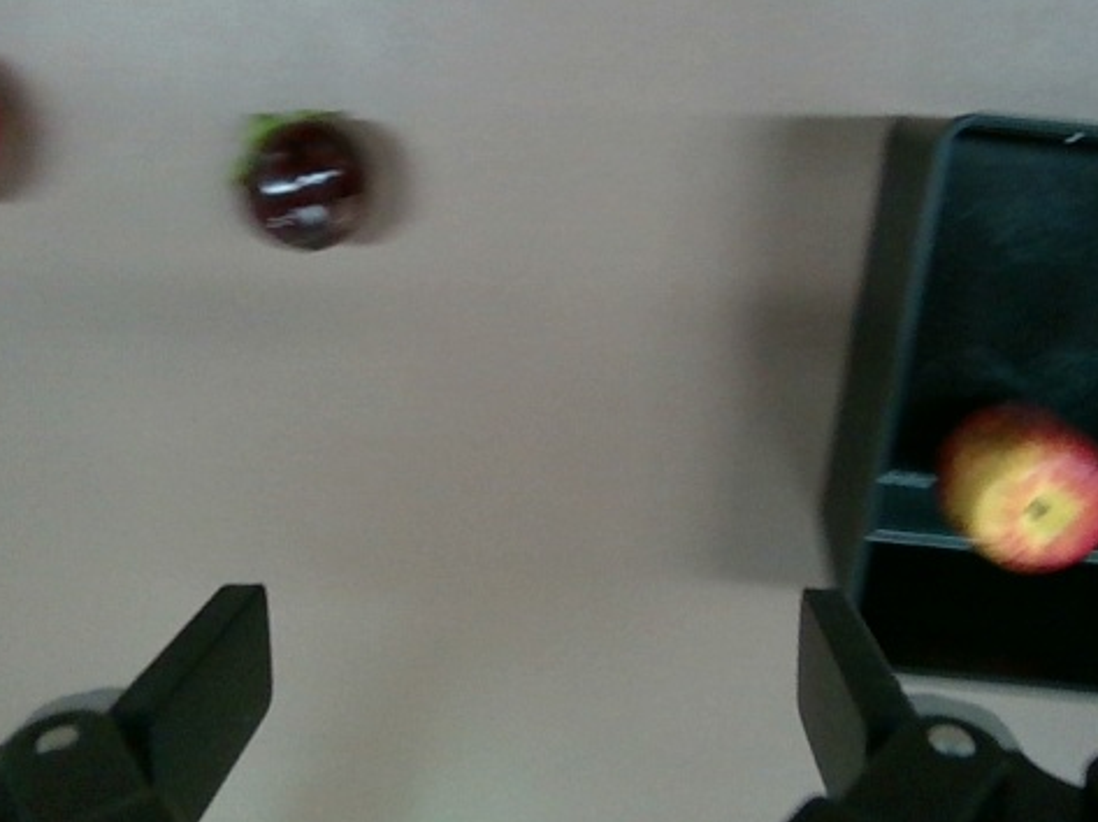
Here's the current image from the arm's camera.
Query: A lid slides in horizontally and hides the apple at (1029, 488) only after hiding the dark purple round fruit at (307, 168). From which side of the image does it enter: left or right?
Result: Left.
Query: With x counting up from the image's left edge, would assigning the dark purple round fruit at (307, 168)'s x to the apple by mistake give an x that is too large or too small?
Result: Too small.
